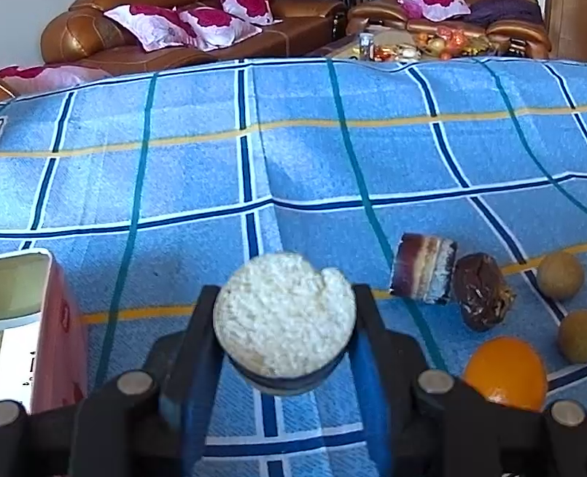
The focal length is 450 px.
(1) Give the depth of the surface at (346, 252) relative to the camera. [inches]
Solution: approx. 9.9 in
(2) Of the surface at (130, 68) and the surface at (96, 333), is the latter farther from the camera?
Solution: no
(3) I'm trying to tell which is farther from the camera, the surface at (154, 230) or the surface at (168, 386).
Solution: the surface at (154, 230)
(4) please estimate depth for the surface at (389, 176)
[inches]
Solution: approx. 12.0 in
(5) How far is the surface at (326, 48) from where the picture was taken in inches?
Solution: approx. 105.0 in
